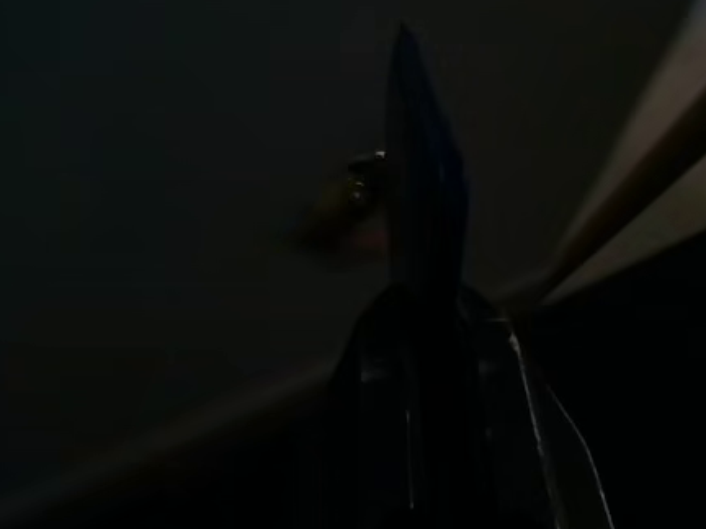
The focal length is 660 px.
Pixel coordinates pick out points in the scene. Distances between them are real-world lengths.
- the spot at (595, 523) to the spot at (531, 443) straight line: 0.010 metres
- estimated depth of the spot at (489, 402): 0.075 metres
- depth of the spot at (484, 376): 0.078 metres
